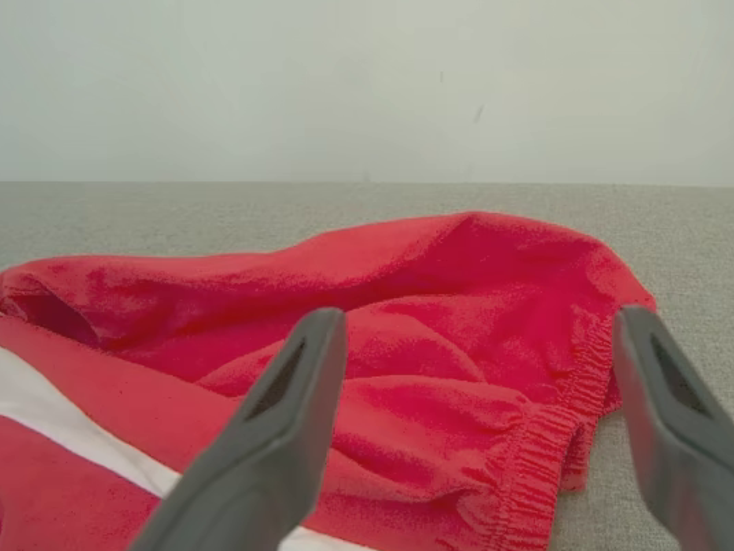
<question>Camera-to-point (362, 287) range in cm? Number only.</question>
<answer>28.7</answer>
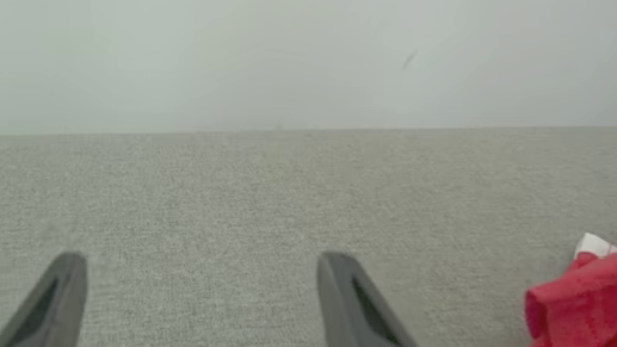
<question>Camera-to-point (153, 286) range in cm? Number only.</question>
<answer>22.7</answer>
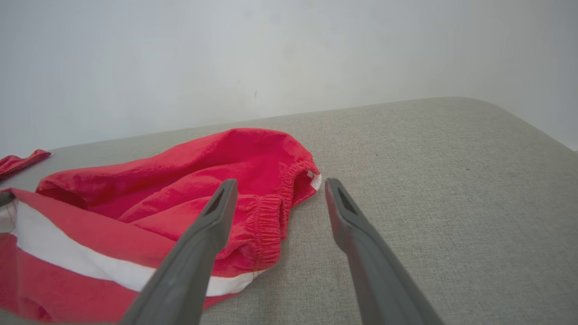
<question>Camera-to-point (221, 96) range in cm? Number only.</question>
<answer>54.5</answer>
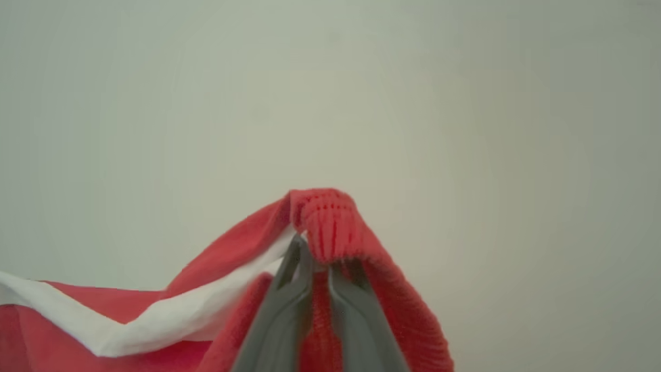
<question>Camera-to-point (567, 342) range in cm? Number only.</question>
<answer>31.5</answer>
